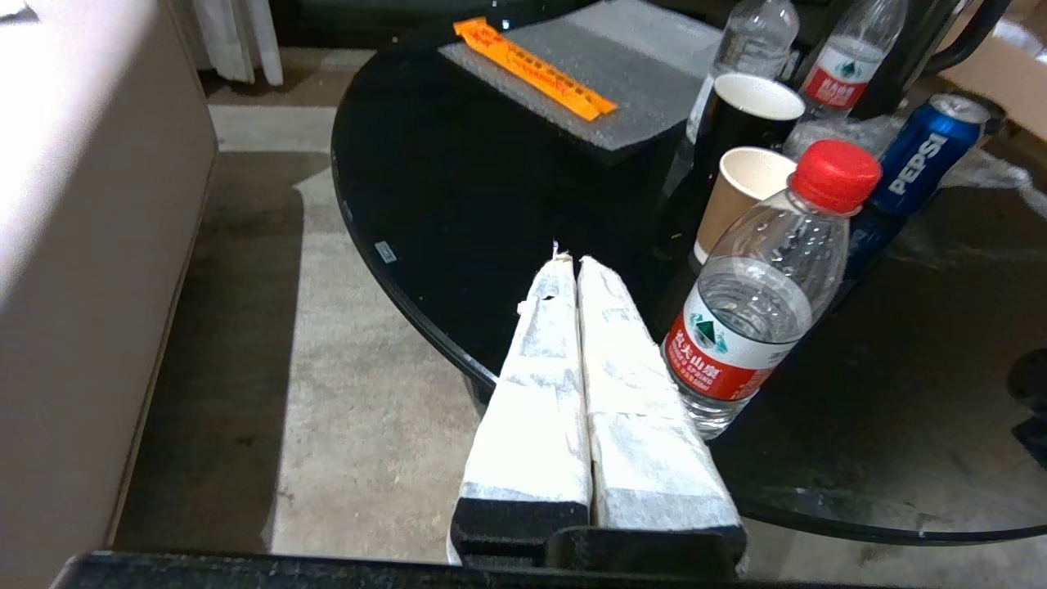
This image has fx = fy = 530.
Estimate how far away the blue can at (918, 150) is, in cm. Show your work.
True size ≈ 6.0 cm
Edges: (899, 134), (945, 172)
Size in pixels = sqrt((945 - 899)^2 + (172 - 134)^2) = 60 px
Distance = focal length * true size / size in pixels = 530 * 6.0 / 60 = 53.0 cm
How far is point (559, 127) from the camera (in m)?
0.63
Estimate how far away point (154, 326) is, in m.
0.64
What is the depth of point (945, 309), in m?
0.49
